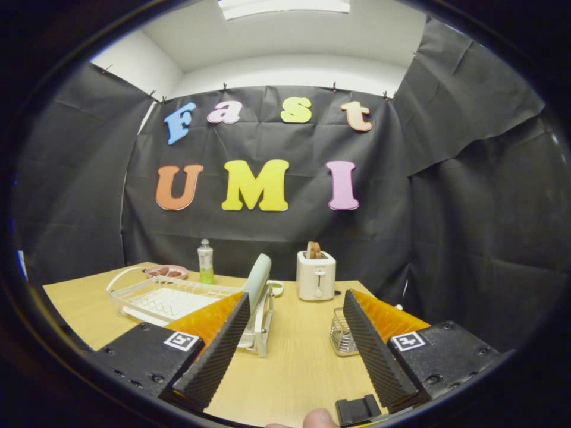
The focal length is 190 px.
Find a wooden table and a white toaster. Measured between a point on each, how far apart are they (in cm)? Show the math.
Wooden table: pixel (300, 356), depth ≈ 26.6 cm
White toaster: pixel (316, 276), depth ≈ 57.2 cm
Offset across the image ≈ 10.3 cm
Depth offset = 57.2 - 26.6 = 30.6 cm
Straight-line distance = sqrt(offset across the image^2 + depth offset^2) = sqrt(10.3^2 + 30.6^2) = 32.3 cm
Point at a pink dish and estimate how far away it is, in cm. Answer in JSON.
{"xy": [166, 271], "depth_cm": 67.0}
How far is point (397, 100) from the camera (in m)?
0.888
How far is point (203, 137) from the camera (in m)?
0.902
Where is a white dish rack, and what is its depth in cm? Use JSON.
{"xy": [169, 300], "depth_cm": 40.1}
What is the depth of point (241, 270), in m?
0.886
